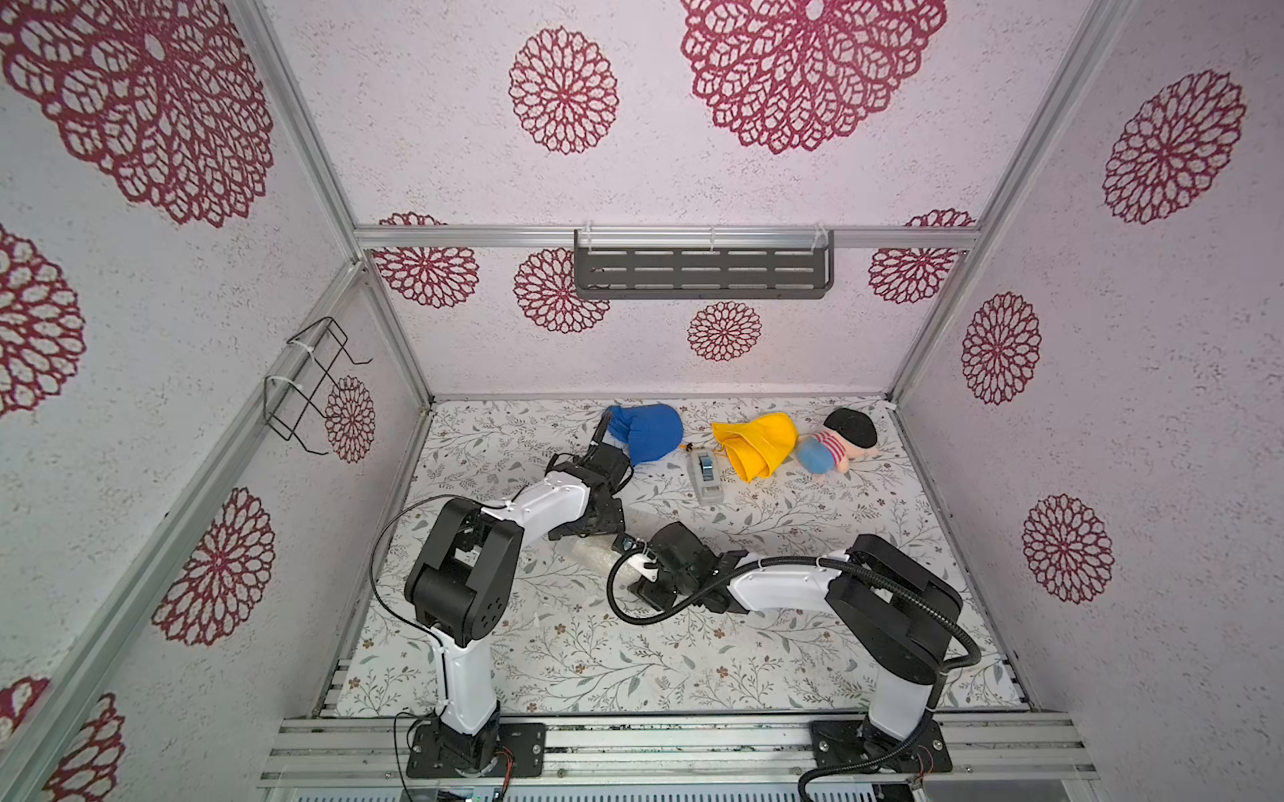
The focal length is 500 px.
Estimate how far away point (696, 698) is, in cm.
80.9
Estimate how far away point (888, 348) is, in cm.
117.1
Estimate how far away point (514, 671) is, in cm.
83.2
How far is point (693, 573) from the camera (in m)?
0.719
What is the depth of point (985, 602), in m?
0.961
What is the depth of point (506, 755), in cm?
74.1
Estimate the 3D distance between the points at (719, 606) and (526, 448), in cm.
62.3
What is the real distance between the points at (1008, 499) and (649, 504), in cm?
67.5
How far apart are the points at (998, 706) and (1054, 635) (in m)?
0.148
